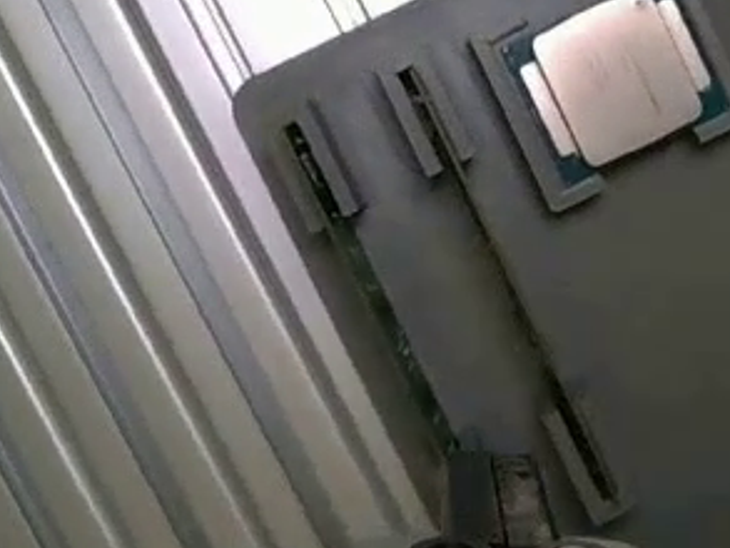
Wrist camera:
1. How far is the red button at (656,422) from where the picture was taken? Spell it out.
can't see any red button
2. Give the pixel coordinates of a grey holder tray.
(711,317)
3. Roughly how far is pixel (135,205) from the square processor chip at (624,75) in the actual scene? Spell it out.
one hundred fifty-four millimetres
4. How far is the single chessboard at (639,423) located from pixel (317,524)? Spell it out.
not in view
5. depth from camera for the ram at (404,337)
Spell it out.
three hundred one millimetres
